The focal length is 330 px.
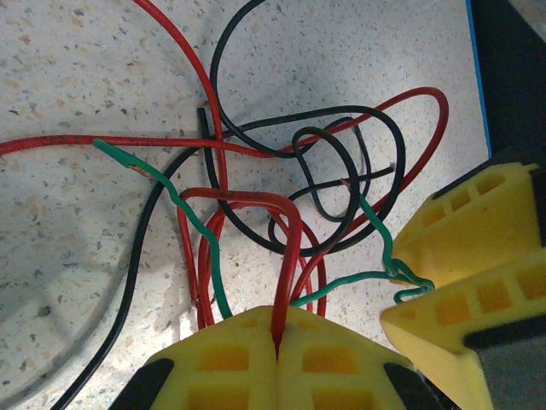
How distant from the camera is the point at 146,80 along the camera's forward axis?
130mm

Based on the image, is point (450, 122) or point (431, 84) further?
point (450, 122)

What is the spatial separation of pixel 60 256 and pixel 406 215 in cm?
25.4

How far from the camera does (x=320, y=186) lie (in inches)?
7.73

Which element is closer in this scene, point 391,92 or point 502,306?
point 502,306

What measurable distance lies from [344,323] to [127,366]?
13.7 cm

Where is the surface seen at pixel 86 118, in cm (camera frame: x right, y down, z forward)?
(-6.5, -3.0, 11.5)

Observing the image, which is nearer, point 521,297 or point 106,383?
point 521,297

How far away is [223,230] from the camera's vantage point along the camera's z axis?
15.2 centimetres

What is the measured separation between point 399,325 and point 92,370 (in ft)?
0.334

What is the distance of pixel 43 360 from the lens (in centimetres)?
10.3

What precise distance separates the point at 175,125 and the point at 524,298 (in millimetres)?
130

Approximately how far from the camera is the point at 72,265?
11.0 cm

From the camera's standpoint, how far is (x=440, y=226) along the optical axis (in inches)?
4.98

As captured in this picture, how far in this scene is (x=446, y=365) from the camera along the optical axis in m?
0.089

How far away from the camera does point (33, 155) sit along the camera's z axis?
0.103 meters

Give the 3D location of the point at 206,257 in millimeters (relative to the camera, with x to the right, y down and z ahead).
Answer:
(-28, 22, 139)
